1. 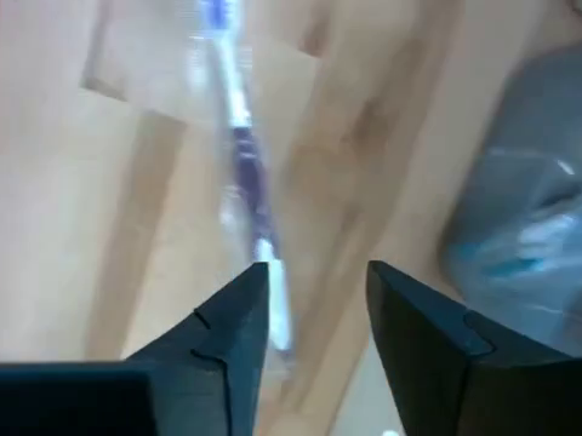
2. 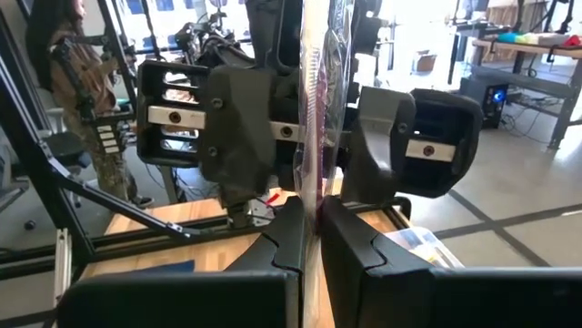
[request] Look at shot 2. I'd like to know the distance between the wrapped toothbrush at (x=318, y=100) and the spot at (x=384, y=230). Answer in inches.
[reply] 25.8 inches
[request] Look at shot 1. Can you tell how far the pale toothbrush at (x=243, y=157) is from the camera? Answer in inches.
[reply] 6.8 inches
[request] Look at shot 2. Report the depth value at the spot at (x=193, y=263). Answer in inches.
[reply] 25.7 inches
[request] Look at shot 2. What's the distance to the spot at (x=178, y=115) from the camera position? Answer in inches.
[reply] 6.2 inches
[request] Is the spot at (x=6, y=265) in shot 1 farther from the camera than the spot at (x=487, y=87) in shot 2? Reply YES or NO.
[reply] NO
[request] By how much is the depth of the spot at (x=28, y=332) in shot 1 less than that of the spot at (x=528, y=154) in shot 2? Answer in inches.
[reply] 96.1 inches
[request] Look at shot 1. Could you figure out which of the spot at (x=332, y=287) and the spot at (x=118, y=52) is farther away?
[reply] the spot at (x=332, y=287)
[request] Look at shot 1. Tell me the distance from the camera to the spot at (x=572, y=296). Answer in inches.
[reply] 8.7 inches
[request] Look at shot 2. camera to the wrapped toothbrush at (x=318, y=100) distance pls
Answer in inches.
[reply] 3.9 inches
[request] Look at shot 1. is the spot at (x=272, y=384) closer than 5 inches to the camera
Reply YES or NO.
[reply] NO
